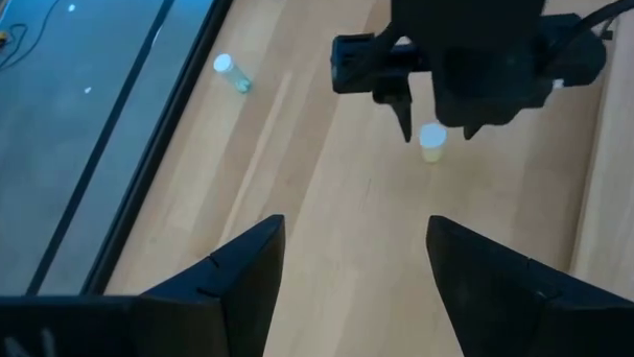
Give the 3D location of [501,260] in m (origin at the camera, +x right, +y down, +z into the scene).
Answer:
(0.041, 0.018, 0.074)

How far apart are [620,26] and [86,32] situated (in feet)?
8.706

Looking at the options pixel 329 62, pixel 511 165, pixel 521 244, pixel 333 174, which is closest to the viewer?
pixel 521 244

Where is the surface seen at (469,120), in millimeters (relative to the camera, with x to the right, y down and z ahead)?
(93, -35, 204)

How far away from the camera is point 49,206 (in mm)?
1829

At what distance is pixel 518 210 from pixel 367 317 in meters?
0.201

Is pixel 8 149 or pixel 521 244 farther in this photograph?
pixel 8 149

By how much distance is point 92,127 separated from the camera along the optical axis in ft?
6.234

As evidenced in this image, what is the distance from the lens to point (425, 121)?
1.353ft

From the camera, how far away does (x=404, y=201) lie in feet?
1.289

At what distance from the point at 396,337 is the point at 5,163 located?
2563 mm

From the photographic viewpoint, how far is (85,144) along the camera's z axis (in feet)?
6.163

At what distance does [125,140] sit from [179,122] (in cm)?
144.7

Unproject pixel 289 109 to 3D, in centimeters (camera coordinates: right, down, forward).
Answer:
(-3.8, -9.7, 47.5)

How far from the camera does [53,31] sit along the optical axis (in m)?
2.246

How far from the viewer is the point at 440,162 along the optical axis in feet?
1.289

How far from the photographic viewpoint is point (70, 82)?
2061 mm

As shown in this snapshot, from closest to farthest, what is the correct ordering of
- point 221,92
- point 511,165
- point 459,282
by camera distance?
point 459,282
point 511,165
point 221,92

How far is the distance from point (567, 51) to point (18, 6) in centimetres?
335.1

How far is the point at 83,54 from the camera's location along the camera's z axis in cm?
209.7

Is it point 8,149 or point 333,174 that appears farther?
point 8,149

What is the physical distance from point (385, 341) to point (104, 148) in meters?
1.869

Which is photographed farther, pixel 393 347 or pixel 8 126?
pixel 8 126
